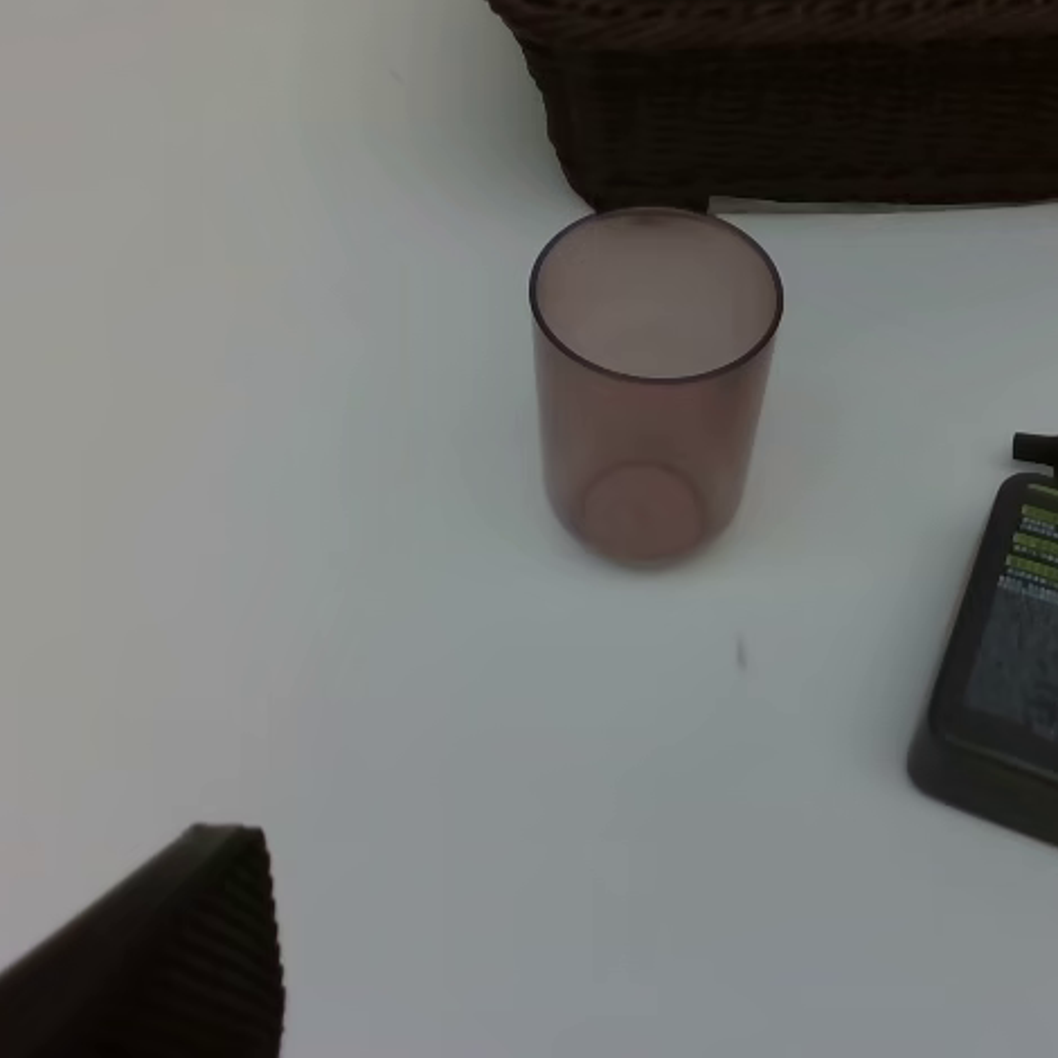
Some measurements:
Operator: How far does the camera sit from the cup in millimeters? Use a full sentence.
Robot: Seen from the camera, the cup lies at a depth of 354 millimeters.
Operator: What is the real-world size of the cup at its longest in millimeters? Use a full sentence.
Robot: The maximum extent of the cup is roughly 111 millimeters.
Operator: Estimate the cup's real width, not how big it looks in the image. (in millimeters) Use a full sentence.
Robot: The true width of the cup is 64 millimeters.
